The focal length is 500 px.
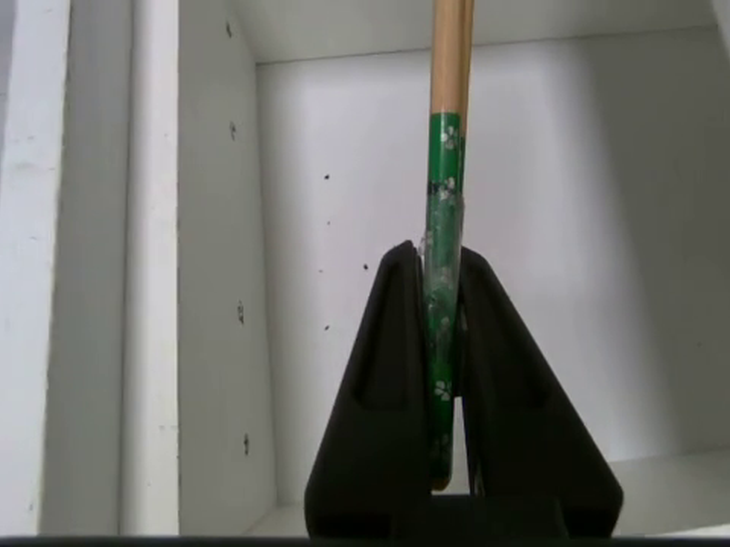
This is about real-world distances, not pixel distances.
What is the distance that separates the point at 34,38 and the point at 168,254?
7.1 centimetres

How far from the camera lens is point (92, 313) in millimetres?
145

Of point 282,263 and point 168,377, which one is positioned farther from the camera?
point 282,263

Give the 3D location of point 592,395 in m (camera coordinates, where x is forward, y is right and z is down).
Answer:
(0.262, 0.124, 0.067)

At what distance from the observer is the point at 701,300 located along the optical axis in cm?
26.9

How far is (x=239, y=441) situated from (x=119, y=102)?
140 millimetres

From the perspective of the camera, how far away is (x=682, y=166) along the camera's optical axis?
0.29 meters

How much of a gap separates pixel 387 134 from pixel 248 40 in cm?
10.8

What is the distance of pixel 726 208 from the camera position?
0.28 meters

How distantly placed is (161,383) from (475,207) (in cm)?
20.6

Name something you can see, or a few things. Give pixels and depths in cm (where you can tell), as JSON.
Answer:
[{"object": "chopstick", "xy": [444, 228]}, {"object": "bare drawer floor", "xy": [599, 259], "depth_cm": 28.2}]

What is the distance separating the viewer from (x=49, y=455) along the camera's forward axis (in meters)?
0.12

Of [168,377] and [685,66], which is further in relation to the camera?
[685,66]

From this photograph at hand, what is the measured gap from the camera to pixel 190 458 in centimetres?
16.2

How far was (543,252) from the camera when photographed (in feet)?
0.94

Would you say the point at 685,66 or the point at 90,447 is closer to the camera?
the point at 90,447

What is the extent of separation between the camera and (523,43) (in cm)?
32.1

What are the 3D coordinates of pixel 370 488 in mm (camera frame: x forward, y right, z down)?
(66, 1, 29)
